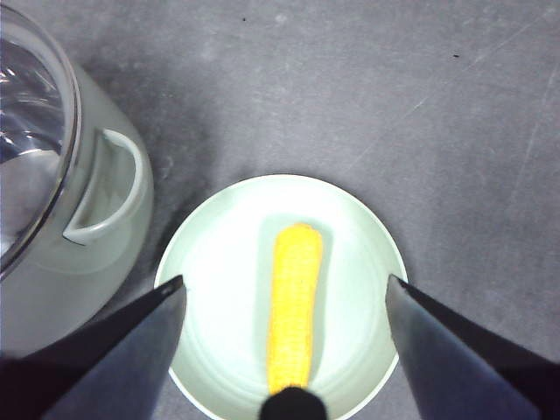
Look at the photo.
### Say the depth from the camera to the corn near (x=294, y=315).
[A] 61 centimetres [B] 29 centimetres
B

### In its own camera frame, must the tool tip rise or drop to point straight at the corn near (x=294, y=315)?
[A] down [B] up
A

